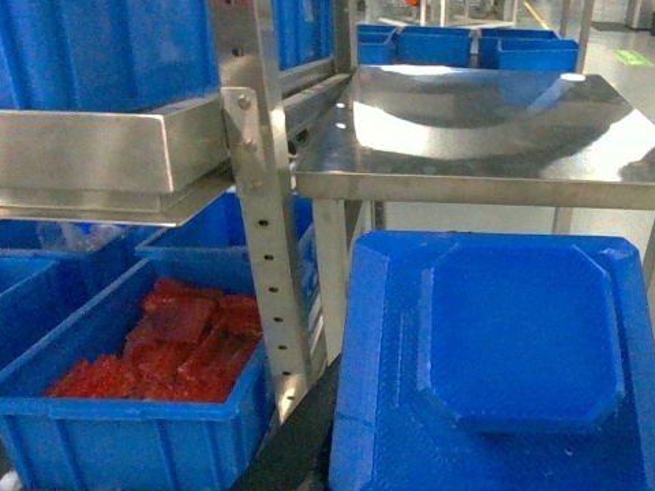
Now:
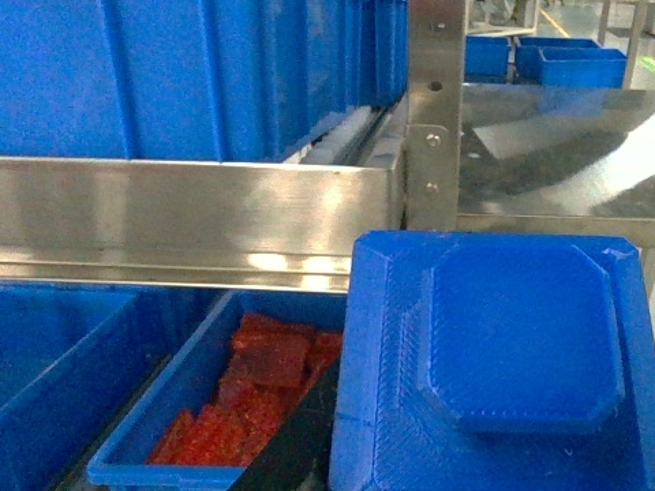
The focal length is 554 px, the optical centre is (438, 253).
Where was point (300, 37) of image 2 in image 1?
[117, 10]
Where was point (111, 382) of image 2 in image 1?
[27, 339]
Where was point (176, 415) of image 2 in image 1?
[73, 361]
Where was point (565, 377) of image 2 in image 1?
on the gripper
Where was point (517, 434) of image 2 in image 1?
on the gripper
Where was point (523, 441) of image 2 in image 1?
on the gripper
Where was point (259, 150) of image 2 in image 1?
[57, 102]
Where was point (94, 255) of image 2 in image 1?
out of view
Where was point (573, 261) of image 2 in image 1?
on the gripper
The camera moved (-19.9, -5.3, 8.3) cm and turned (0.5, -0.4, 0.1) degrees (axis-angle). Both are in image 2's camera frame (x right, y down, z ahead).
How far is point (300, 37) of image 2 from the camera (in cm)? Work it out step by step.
Same point in image 1: (117, 10)
Lens distortion: small
With the camera's turn undone = (117, 10) rotated by (-0.5, 0.4, -0.1) degrees = (123, 17)
Parallax in x = 123 − 300 = -177 px
Pixels from centre = 123 − 438 = -315 px
Depth = (focal length × move right − pixels from centre × move ahead) ÷ parallax = (554 × (-19.9) − (-315) × 8.3) ÷ (-177) = (-11024.6 − (-2614.5)) ÷ (-177) = -8410.1 ÷ (-177) = 47.5 cm
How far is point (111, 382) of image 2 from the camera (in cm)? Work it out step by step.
Same point in image 1: (27, 339)
Lens distortion: small
With the camera's turn undone = (27, 339) rotated by (-0.5, 0.4, -0.1) degrees = (33, 344)
Parallax in x = 33 − 111 = -78 px
Pixels from centre = 33 − 438 = -405 px
Depth = (focal length × move right − pixels from centre × move ahead) ÷ parallax = (554 × (-19.9) − (-405) × 8.3) ÷ (-78) = (-11024.6 − (-3361.5)) ÷ (-78) = -7663.1 ÷ (-78) = 98.2 cm
